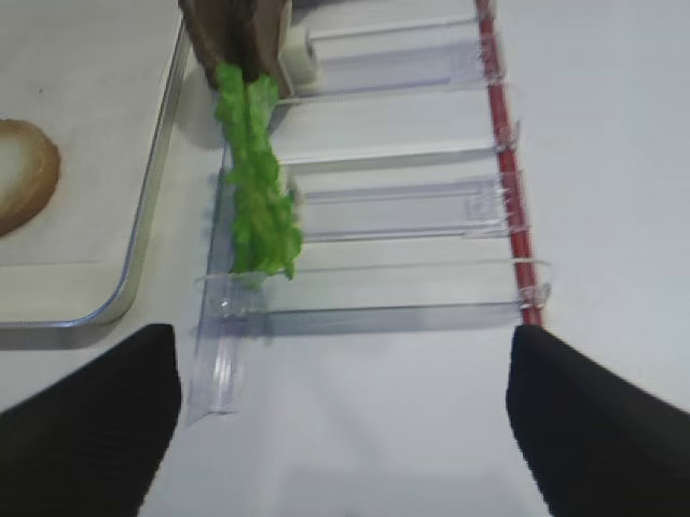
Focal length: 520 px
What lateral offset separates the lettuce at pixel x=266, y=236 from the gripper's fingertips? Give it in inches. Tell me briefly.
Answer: 1.4 inches to the left, approximately.
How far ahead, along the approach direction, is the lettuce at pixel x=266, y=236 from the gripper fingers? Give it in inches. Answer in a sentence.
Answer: That'd be 4.8 inches.
